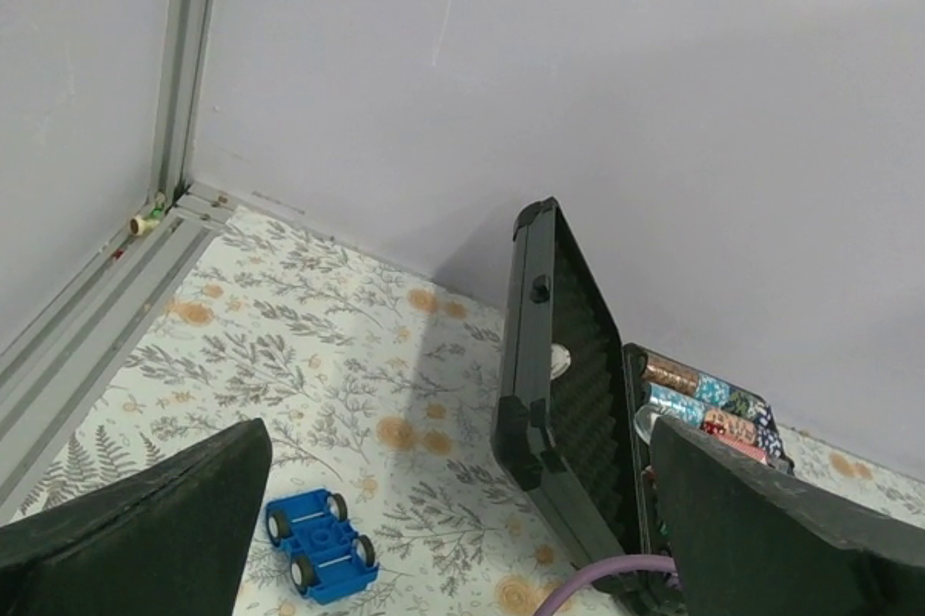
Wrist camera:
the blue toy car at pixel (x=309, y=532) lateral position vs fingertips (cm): left by 11
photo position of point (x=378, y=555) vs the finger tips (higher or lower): lower
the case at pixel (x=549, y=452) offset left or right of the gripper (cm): right by 6
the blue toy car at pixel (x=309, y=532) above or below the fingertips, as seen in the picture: below
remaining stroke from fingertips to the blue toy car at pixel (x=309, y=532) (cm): 13
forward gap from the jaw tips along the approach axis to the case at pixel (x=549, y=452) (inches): 6
